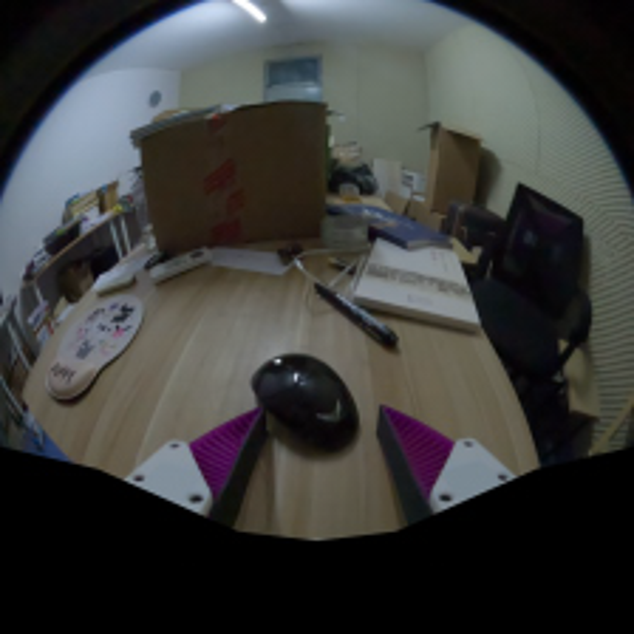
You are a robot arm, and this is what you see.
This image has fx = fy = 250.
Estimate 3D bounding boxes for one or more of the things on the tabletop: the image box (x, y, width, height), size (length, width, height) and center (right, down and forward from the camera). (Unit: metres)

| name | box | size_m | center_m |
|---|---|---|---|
| black computer mouse | [252, 354, 107, 96] | [0.088, 0.054, 0.044] | [-0.008, 0.070, 0.190] |

